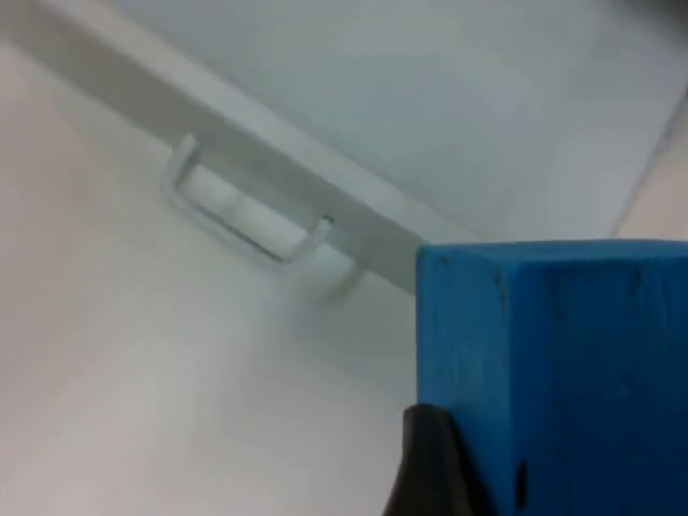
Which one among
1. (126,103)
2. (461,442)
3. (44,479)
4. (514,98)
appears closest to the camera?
(461,442)

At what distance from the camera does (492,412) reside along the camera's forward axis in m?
0.09

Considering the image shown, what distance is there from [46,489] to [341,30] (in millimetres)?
254

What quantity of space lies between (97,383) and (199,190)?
96mm

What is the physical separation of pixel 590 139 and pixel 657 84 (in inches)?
1.58

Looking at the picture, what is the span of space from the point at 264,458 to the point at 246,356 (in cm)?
4.3

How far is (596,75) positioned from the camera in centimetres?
34.3

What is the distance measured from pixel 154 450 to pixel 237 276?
0.08 meters

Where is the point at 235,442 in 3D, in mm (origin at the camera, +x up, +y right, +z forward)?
(-69, -44, 273)

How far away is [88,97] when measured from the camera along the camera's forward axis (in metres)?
0.30

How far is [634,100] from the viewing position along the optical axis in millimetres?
340

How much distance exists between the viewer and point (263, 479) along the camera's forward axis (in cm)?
27.0

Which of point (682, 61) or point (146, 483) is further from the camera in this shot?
point (682, 61)

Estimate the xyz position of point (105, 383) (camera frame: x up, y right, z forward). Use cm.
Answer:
(-4.4, -9.7, 27.1)

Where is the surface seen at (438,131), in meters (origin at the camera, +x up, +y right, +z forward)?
(0.074, 0.049, 0.335)

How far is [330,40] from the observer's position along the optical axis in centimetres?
33.9

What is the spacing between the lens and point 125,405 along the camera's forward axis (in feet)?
0.89

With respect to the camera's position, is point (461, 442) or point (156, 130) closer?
point (461, 442)

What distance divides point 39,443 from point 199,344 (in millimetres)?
72

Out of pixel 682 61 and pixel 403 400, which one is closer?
pixel 403 400

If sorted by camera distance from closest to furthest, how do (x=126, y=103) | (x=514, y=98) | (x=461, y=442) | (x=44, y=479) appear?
(x=461, y=442) < (x=44, y=479) < (x=126, y=103) < (x=514, y=98)

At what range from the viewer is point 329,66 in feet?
1.10

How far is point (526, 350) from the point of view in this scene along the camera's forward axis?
83 millimetres
